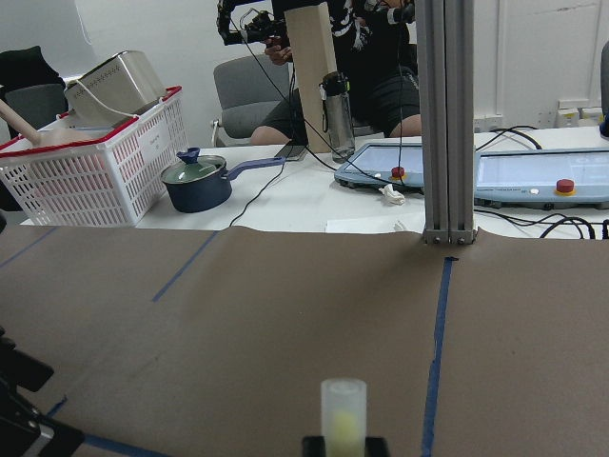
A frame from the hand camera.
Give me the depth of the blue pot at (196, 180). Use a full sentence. The blue pot at (196, 180) lies at roughly 1.070 meters from the camera.
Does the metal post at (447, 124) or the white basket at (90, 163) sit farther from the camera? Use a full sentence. When the metal post at (447, 124) and the white basket at (90, 163) are compared by camera distance, the farther is the white basket.
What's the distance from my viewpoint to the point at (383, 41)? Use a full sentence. By my estimate, the point at (383, 41) is 1.491 meters from the camera.
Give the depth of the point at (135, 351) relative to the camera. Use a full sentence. The camera is separated from the point at (135, 351) by 0.553 meters.
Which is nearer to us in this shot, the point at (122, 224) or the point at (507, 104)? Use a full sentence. In the comparison between the point at (122, 224) and the point at (507, 104), the closer to the camera is the point at (122, 224).
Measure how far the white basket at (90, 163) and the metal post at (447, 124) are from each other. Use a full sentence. In the real scene, the white basket at (90, 163) and the metal post at (447, 124) are separated by 0.802 meters, point to point.
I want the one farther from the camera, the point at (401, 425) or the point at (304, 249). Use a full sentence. Of the pair the point at (401, 425) and the point at (304, 249), the one farther out is the point at (304, 249).
